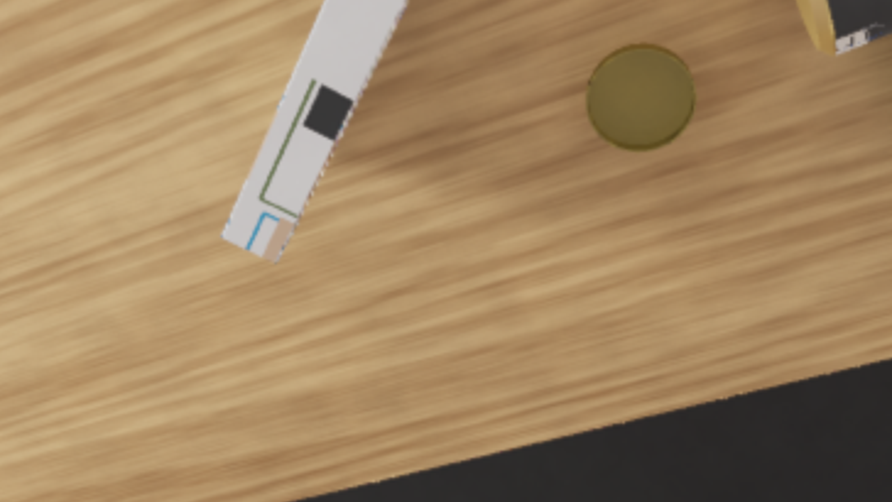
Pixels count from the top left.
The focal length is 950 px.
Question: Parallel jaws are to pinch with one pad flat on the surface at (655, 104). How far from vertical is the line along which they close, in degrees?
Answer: approx. 0 degrees

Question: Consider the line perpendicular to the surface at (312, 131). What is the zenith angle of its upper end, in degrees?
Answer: approx. 0 degrees

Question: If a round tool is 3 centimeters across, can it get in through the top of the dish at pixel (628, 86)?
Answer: yes

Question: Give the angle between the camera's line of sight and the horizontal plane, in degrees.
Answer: approx. 57 degrees

